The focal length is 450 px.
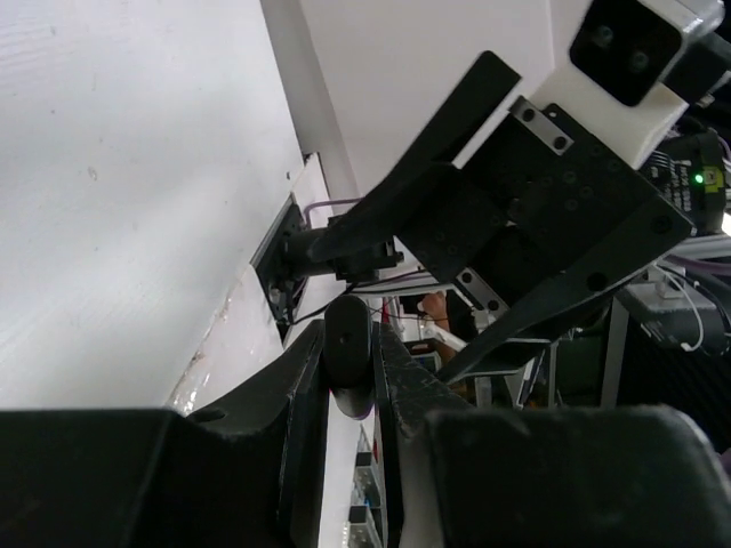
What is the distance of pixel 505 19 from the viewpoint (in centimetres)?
75.7

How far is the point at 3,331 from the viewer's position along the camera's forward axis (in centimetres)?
21.2

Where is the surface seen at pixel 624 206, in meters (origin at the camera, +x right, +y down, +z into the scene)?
(0.110, -0.032, 0.190)

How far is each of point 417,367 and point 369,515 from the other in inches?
29.92

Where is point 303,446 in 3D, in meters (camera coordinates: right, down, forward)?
(-0.012, 0.030, 0.080)

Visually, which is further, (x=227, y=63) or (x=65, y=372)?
(x=227, y=63)

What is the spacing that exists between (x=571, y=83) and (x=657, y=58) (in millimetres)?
35

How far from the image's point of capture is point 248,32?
1.872 ft

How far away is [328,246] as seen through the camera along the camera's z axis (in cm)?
18.6

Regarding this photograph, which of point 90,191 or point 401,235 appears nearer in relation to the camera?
point 401,235

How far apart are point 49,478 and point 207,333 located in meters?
0.379

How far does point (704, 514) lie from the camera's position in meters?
0.031

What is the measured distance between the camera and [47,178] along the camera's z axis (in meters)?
0.246

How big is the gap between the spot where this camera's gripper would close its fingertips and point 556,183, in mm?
122

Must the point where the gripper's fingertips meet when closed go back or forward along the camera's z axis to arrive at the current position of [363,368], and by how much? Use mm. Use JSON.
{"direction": "back", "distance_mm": 40}

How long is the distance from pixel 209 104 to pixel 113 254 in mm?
223

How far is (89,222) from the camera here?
0.898 feet

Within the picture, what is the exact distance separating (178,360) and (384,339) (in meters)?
0.276

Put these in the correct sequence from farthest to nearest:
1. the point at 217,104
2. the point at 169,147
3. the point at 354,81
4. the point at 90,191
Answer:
1. the point at 354,81
2. the point at 217,104
3. the point at 169,147
4. the point at 90,191

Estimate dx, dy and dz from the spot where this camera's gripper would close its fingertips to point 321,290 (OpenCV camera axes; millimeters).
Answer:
(-73, 1, 599)

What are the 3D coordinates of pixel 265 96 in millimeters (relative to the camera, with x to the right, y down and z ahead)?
(-140, -250, 605)

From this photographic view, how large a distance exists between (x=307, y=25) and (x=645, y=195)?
689 mm

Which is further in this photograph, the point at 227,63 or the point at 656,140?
the point at 227,63

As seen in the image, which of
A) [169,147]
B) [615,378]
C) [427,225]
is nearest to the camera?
[427,225]

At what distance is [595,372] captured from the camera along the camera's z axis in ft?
15.047

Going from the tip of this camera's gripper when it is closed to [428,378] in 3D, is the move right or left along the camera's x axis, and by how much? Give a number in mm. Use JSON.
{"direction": "right", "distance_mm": 18}

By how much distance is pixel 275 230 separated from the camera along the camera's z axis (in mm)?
575
